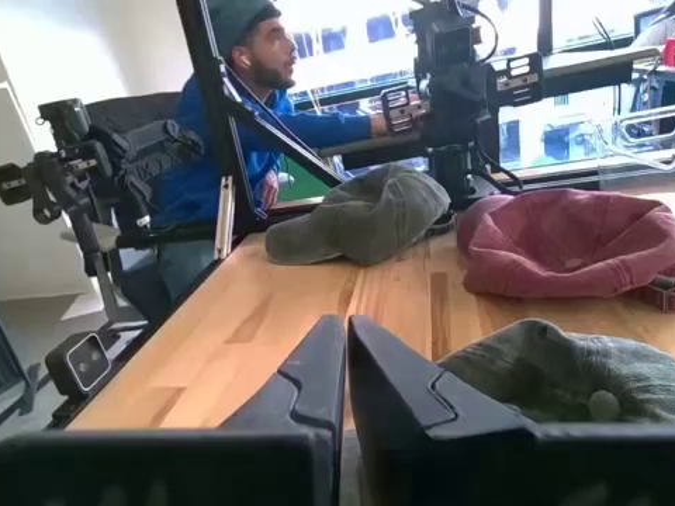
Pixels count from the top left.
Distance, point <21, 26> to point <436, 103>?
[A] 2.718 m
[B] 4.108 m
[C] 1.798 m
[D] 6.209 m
A
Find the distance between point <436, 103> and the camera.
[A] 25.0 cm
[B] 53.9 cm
B
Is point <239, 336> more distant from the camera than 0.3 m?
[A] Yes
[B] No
A
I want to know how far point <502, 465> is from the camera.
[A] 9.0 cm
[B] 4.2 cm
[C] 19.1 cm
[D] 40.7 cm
B
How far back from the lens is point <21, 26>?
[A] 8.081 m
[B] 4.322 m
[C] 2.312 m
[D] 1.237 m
C
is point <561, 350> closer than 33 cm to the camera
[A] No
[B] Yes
B
